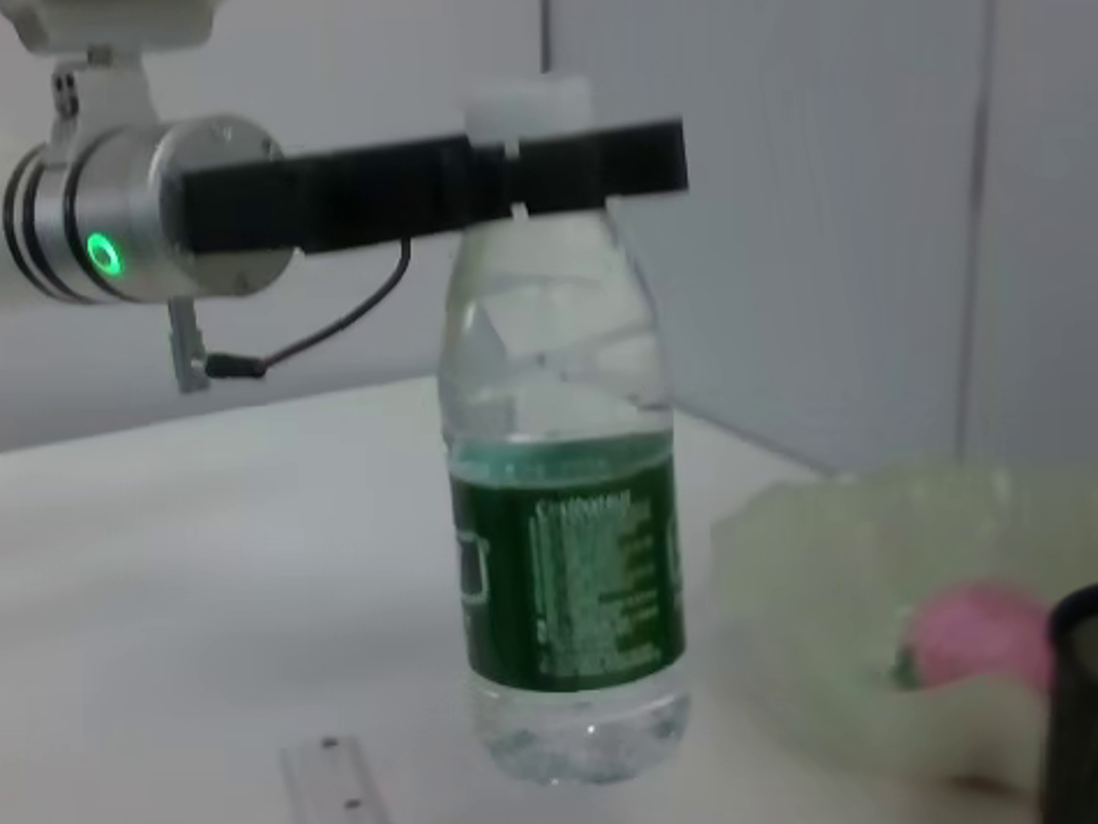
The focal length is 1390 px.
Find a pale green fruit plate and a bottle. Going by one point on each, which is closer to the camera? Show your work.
Pale green fruit plate: pixel (824, 568), depth ≈ 58.5 cm
Bottle: pixel (557, 412), depth ≈ 35.6 cm
Comparison: 35.6 < 58.5
Closer: bottle
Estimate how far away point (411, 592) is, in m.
0.65
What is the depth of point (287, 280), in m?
0.94
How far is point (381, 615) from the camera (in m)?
0.62
